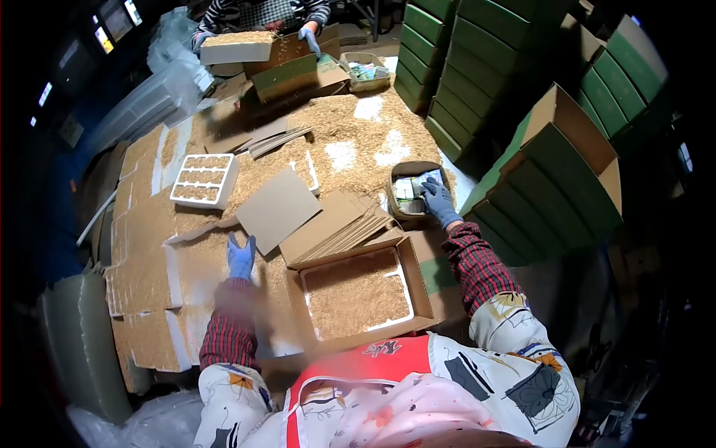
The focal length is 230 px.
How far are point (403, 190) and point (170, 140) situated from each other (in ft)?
3.85

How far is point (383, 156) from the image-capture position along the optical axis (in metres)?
0.81

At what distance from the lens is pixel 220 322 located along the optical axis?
363 millimetres

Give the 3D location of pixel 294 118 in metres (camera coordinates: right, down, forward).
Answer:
(-0.229, -0.411, 0.803)

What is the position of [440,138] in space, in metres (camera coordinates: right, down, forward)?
(0.331, -0.327, 0.784)

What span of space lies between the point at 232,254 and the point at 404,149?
687 millimetres

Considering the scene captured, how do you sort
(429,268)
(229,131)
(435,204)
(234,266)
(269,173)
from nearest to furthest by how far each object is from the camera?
(234,266), (435,204), (429,268), (269,173), (229,131)

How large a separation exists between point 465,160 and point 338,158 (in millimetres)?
471

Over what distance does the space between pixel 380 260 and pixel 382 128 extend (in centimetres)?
55.9

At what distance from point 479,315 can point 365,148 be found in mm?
671

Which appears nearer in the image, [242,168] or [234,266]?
[234,266]

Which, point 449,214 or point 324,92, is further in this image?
point 324,92

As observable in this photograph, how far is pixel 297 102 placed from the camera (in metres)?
0.82

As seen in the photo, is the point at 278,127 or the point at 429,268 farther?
the point at 278,127

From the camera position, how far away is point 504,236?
20.33 inches

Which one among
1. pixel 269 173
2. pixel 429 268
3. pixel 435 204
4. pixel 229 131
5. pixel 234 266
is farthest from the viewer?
pixel 229 131

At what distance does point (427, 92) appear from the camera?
0.70 metres

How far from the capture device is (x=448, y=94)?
0.61 metres

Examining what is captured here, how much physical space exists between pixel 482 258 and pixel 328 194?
50.3 centimetres

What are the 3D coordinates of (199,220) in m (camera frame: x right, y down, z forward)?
(-0.522, -0.013, 0.652)

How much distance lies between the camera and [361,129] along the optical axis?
81.9cm

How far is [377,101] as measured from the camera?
35.06 inches

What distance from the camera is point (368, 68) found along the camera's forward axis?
35.72 inches
